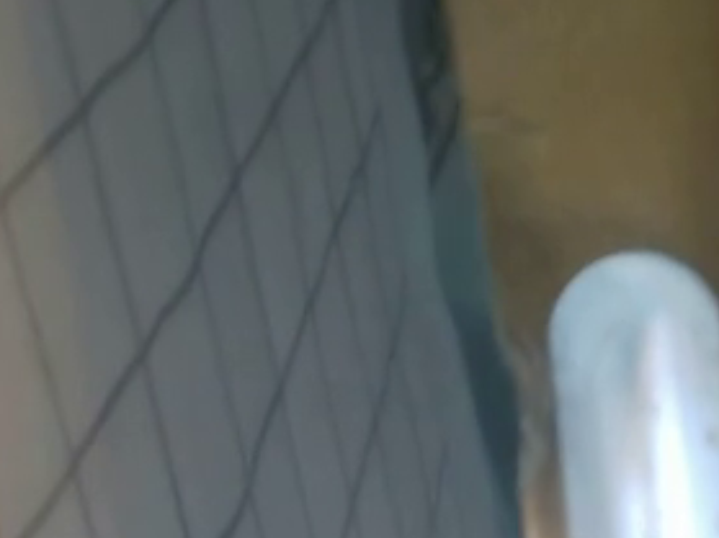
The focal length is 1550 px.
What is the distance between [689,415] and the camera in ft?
0.460

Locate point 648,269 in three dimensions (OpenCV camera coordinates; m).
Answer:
(0.026, 0.000, 0.140)

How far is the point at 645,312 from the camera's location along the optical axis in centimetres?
13.9

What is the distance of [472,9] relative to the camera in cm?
14.1

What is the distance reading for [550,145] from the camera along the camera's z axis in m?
0.142

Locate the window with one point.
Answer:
[145, 227]

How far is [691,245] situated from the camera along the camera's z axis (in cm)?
13.8

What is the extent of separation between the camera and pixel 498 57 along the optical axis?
14.1 centimetres

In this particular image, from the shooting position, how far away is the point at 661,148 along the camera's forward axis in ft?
0.449

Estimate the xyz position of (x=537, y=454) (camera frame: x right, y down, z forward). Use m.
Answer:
(0.017, 0.018, 0.149)

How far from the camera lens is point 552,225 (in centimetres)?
14.4
